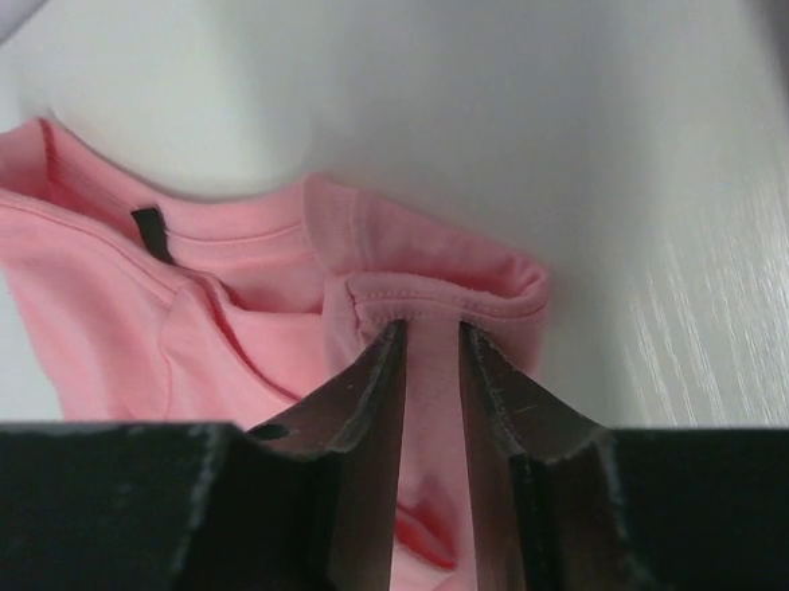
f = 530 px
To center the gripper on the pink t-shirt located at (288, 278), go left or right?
Measured against the claw, the pink t-shirt located at (288, 278) lies left.
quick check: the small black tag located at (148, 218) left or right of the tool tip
Relative to the gripper, the small black tag located at (148, 218) is on the left.
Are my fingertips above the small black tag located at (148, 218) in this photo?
No.
